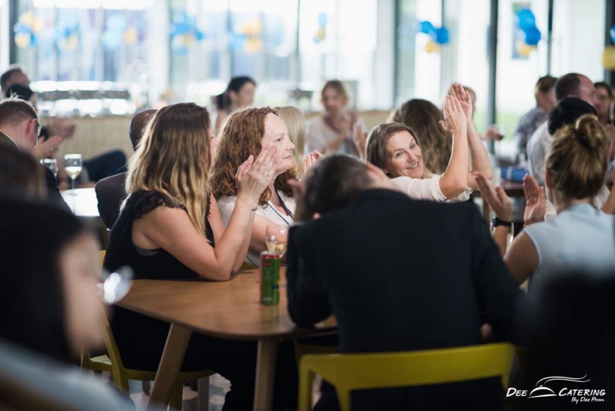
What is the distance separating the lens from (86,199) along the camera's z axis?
4.82m

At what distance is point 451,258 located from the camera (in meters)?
1.95

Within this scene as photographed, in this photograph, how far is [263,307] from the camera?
2.38 meters

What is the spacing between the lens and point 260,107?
3.49m

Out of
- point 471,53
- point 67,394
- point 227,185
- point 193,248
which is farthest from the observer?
point 471,53

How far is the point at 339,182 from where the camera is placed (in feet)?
6.85

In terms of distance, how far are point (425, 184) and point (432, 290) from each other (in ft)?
4.95

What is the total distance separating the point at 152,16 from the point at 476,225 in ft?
38.6

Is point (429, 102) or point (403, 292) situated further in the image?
point (429, 102)

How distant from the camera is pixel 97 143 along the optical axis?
28.3 ft

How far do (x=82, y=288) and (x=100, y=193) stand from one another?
2.64 m

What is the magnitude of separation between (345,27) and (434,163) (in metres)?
10.1

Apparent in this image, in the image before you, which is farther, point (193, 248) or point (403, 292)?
point (193, 248)

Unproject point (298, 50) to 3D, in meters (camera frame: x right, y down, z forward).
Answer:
(-0.14, -2.53, 13.66)

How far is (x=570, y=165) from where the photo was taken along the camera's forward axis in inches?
93.7

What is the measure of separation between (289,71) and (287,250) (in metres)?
11.8

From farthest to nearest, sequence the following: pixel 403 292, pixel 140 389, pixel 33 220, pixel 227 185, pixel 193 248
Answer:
pixel 140 389
pixel 227 185
pixel 193 248
pixel 403 292
pixel 33 220

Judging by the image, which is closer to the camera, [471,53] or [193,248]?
[193,248]

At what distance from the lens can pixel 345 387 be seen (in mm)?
1889

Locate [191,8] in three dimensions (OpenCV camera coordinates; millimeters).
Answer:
(-1830, -3106, 13148)

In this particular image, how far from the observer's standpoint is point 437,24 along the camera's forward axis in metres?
13.4

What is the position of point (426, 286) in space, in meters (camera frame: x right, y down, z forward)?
(0.27, 0.19, 1.92)

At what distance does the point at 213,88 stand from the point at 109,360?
10.9 metres
